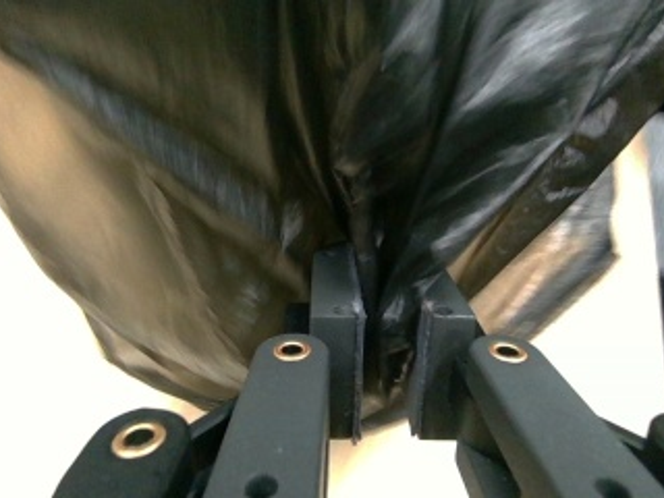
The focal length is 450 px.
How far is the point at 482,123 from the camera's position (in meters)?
0.07

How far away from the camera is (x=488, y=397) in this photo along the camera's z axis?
6.4 cm

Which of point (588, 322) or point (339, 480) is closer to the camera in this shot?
point (339, 480)

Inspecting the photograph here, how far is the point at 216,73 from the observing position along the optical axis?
80mm

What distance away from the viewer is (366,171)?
0.252 ft

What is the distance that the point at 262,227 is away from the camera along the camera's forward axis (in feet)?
0.31

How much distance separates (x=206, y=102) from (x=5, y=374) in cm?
19.9

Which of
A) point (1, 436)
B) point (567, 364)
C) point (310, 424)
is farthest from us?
point (567, 364)

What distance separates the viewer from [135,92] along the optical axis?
8.2 cm

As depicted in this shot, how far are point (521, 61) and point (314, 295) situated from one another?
51 mm

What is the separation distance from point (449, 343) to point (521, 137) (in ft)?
0.12

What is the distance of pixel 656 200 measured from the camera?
1.34 metres

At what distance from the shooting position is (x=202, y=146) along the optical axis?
8.6 centimetres

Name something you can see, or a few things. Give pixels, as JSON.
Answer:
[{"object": "film", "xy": [389, 301]}]

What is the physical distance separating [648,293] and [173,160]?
286mm

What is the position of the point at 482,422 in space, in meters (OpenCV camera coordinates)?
(0.024, 0.027, 0.071)

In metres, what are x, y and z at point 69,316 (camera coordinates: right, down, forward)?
(-0.134, 0.035, 0.230)

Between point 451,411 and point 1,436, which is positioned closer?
point 451,411
